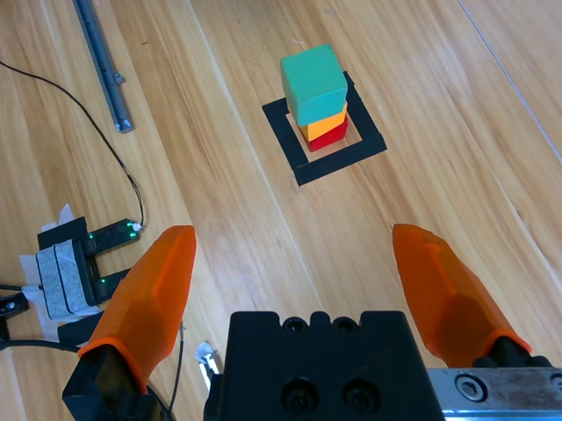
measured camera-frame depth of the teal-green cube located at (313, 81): 25 centimetres.
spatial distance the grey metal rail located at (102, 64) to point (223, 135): 17 centimetres.
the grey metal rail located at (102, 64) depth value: 39 centimetres.
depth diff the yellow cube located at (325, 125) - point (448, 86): -6 centimetres.
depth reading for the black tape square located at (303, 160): 37 centimetres.
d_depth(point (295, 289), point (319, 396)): 28 centimetres.
